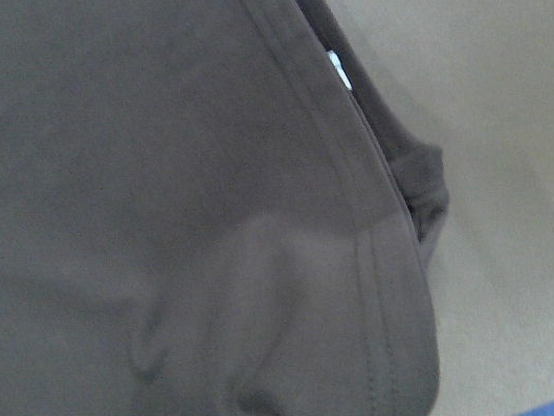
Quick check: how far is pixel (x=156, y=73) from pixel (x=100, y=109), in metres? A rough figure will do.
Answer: It's about 0.03 m.
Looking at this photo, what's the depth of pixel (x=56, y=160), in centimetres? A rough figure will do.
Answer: 25 cm.
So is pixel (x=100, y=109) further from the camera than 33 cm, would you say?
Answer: No
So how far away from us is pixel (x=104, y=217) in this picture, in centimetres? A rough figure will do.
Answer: Approximately 24 cm.
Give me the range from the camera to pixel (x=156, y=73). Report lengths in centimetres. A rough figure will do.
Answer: Looks like 24 cm.
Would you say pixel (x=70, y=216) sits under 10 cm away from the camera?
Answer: No
